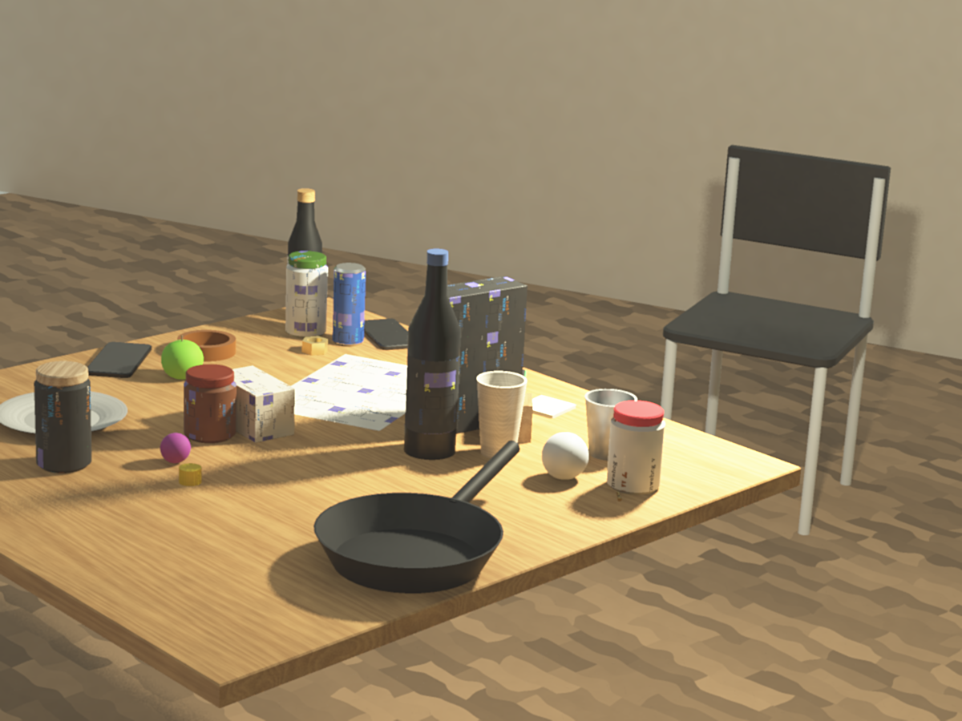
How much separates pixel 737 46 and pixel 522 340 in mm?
3520

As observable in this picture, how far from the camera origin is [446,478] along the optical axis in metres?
2.756

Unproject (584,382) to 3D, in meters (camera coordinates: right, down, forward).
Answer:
(0.309, 0.066, 5.818)

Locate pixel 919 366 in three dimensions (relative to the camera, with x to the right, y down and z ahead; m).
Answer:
(1.371, 0.019, 6.113)

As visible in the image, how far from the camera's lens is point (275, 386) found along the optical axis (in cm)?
287.4

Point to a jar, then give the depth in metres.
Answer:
[209,404], 2.819 metres

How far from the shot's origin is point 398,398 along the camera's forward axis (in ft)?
10.058

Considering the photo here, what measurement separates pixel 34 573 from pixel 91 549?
9.6 centimetres

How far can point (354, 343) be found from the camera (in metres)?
3.300

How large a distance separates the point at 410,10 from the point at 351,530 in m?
4.414

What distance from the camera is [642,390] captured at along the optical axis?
577.3cm

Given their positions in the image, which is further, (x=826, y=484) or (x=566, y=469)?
(x=826, y=484)

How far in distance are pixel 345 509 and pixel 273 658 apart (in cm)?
36.3

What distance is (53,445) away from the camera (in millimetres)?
2691

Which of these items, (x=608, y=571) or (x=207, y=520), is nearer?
(x=207, y=520)

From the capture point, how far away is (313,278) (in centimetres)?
329.6

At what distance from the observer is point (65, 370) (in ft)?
8.819

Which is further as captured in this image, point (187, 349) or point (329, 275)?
point (329, 275)
